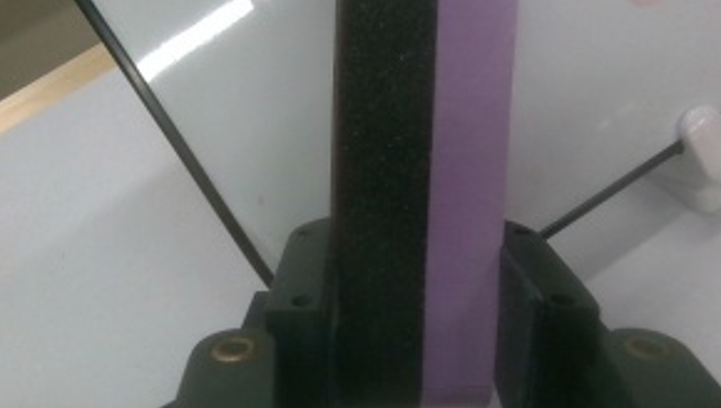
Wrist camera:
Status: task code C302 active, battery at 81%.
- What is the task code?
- The task code is C302.
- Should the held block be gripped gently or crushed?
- Gently
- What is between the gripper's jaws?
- a two-toned block
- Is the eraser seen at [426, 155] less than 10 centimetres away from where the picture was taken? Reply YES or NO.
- YES.
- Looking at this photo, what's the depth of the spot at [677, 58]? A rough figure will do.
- 15 centimetres.
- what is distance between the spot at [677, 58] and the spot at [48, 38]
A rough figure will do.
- 132 centimetres.
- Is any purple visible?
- Yes
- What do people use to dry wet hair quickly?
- a hair dryer
